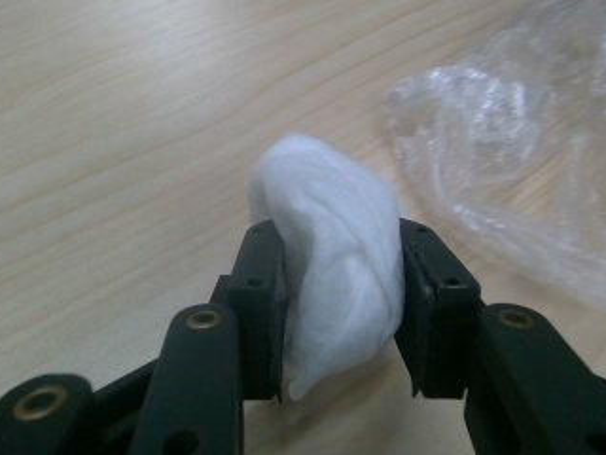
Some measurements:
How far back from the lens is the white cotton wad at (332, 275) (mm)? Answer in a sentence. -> The white cotton wad at (332, 275) appears at a camera distance of 87 mm.
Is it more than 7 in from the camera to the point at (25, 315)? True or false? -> False
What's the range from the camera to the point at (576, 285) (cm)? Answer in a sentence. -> In this image, the depth of the point at (576, 285) is roughly 13 cm.
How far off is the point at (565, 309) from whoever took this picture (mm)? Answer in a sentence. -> From the lens, the point at (565, 309) is about 130 mm away.
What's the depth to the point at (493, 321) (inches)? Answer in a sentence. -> The distance from the camera to the point at (493, 321) is 3 in.
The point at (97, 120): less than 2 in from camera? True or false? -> False
